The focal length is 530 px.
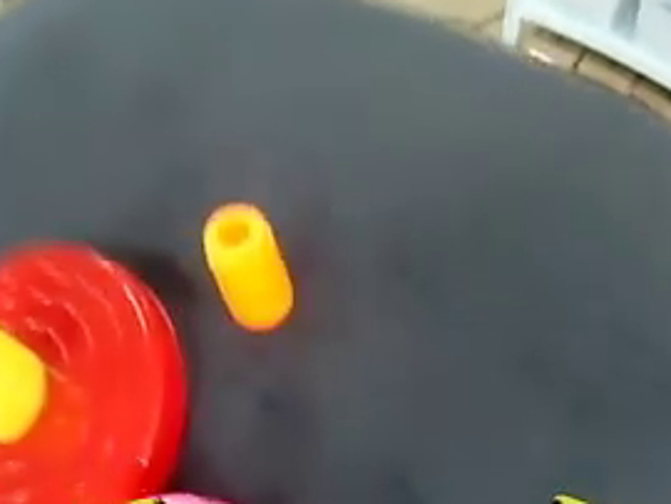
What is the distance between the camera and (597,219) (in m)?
0.260

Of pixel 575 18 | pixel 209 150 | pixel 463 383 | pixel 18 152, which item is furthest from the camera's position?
pixel 575 18

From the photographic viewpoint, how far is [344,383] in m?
0.223

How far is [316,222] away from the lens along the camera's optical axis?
0.896ft

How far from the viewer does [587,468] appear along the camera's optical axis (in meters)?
0.190

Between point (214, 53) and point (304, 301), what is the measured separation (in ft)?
0.753

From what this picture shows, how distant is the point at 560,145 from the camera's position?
0.291 metres

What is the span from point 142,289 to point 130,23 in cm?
30.6

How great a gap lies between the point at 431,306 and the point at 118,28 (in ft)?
1.257

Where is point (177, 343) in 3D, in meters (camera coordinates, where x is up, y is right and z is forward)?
(-0.042, -0.075, 0.238)

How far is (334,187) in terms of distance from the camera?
11.22 inches

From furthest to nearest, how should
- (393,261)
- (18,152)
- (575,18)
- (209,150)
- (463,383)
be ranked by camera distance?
(575,18), (18,152), (209,150), (393,261), (463,383)

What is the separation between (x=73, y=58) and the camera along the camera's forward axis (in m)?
0.406

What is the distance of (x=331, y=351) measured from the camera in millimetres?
232

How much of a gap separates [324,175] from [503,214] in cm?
9.9

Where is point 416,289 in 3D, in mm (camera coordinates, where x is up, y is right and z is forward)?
(-17, 38, 246)

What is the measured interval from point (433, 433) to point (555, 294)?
9.1cm

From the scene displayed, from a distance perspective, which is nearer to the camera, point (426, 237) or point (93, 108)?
point (426, 237)

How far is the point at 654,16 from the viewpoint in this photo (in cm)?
109.6

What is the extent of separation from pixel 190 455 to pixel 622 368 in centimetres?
20.0

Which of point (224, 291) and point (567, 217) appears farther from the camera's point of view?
point (567, 217)

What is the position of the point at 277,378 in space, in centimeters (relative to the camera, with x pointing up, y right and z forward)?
(-5.6, -2.6, 22.7)

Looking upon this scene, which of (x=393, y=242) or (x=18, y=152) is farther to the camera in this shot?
(x=18, y=152)
